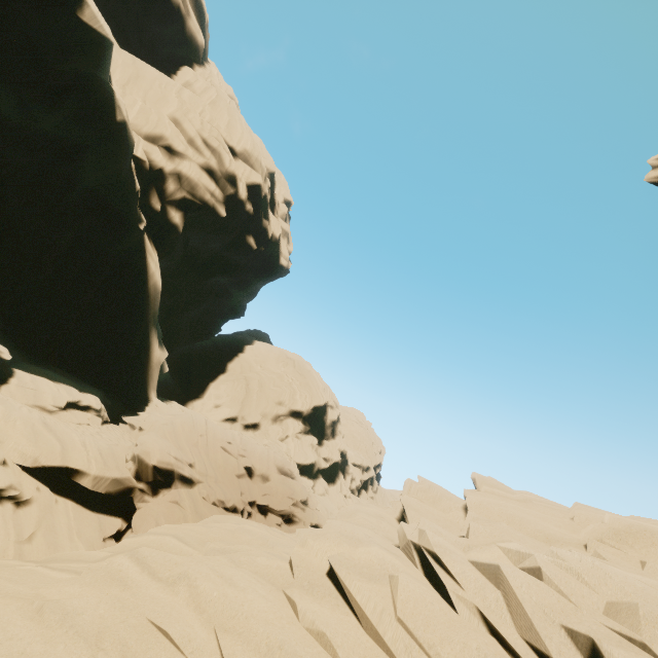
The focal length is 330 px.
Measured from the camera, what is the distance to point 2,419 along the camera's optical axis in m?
10.6

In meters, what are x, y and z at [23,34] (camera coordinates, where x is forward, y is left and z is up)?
(13.03, 12.11, 11.67)

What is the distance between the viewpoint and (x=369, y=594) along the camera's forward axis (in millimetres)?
3869

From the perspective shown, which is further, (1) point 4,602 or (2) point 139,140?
(2) point 139,140

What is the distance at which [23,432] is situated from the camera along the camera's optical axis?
1062 centimetres

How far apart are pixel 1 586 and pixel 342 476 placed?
131ft

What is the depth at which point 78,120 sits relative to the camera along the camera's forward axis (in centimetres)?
1502

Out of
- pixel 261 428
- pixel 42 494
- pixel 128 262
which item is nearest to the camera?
pixel 42 494

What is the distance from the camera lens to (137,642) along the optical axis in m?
3.17

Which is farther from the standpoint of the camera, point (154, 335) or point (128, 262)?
point (154, 335)

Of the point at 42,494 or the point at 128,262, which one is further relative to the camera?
the point at 128,262

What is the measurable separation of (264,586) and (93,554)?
4344mm

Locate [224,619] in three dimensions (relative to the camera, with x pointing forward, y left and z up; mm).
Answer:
(3633, 1152, -3207)

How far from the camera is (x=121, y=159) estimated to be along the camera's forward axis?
16.9m

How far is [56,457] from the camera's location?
10773 millimetres

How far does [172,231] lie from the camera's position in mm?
23969

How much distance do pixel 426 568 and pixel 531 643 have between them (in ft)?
4.68

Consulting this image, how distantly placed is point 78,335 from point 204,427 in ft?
27.5

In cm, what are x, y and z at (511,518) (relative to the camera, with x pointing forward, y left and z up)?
(621, -344, -358)

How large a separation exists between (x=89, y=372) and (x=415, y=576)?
19.9 metres

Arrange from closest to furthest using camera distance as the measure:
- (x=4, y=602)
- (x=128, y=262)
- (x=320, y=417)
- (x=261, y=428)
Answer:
1. (x=4, y=602)
2. (x=128, y=262)
3. (x=261, y=428)
4. (x=320, y=417)

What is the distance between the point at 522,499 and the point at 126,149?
2165cm

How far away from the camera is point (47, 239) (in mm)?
16438
